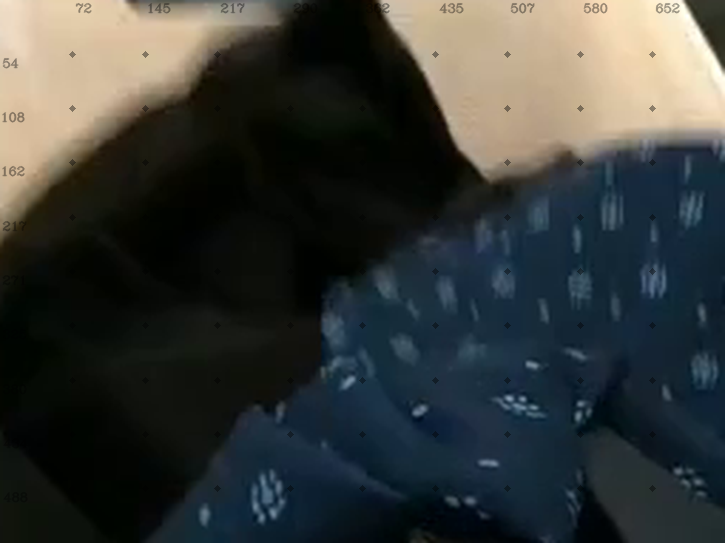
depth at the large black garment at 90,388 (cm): 21.0
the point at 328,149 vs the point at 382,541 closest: point at 382,541
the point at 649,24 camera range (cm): 29.3
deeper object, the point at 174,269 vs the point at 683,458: point at 174,269
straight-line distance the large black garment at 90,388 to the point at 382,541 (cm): 14.1
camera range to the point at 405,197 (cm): 27.5
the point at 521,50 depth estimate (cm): 36.3
